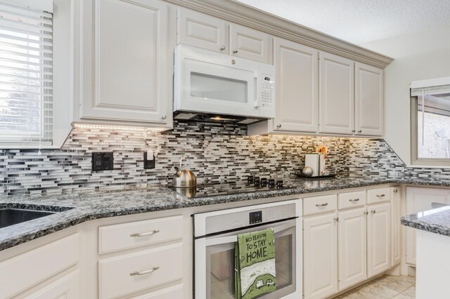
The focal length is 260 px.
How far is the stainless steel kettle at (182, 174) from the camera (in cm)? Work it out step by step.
Edge pixels: (185, 153), (185, 188)
Physical span ≈ 25.1 cm
Span in pixels = 188 − 153 = 35 px
Distance = focal length × physical span / span in pixels = 260 × 25.1 / 35 = 186.5 cm
